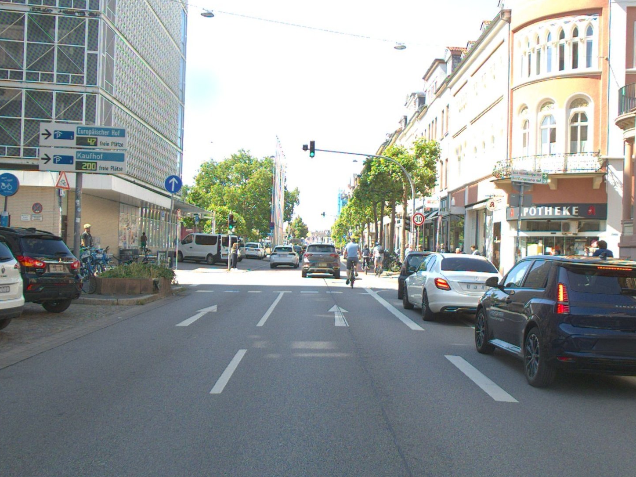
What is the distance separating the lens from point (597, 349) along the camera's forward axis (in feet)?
25.2

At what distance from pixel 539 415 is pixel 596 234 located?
3010cm

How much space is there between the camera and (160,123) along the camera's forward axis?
57681 mm

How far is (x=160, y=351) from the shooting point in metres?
10.1

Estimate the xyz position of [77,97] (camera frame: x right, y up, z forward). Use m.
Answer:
(-14.02, 7.84, 41.68)

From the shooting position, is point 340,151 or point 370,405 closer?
point 370,405

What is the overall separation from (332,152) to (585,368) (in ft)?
101

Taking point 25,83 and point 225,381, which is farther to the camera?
point 25,83

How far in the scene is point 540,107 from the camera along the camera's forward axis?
35.9 meters

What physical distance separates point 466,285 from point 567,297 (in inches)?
250

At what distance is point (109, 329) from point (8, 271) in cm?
243

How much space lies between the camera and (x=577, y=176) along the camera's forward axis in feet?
111

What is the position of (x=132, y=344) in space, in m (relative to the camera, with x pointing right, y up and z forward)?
(-2.82, -1.53, 10.87)

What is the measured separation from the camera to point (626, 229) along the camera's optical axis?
23851mm

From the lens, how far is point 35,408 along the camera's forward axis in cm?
666

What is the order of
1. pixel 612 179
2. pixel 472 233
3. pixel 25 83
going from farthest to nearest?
pixel 472 233 > pixel 25 83 > pixel 612 179

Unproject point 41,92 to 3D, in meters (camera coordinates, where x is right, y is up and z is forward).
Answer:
(-15.89, 7.98, 41.08)

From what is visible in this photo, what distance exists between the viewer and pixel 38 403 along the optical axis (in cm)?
689

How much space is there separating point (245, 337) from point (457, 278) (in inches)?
198

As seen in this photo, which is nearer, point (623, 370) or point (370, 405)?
point (370, 405)

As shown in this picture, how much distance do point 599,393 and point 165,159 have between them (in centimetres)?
5469

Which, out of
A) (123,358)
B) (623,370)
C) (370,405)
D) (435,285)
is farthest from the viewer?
(435,285)

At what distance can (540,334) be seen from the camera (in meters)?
8.17
